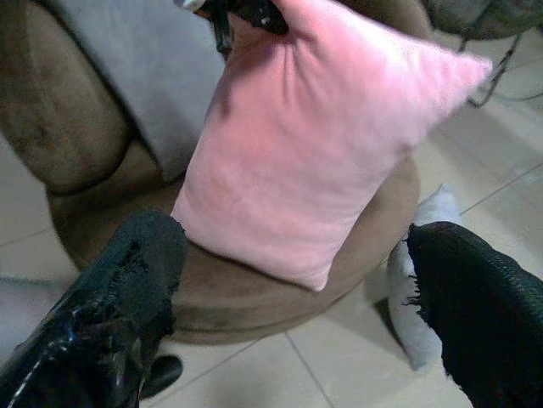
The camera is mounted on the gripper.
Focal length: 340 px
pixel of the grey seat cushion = 153,76
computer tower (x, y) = not visible
